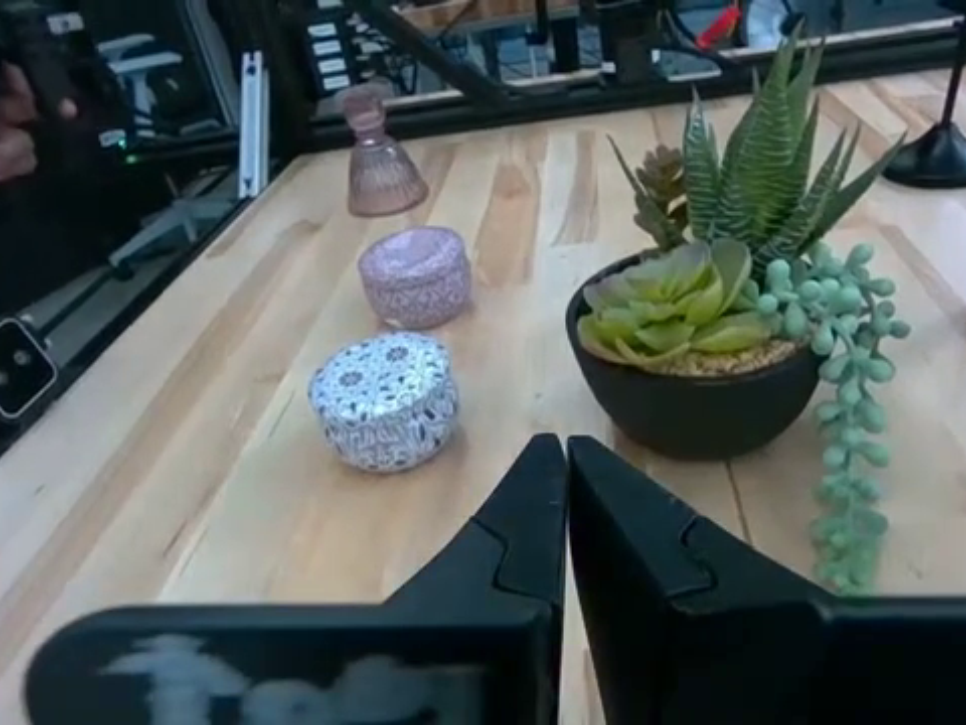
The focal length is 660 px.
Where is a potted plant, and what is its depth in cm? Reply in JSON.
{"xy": [729, 315], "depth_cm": 22.6}
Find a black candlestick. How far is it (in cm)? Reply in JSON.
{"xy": [940, 162], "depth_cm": 41.9}
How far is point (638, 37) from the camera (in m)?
0.622
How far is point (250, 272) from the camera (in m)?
0.478
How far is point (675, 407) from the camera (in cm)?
22.7
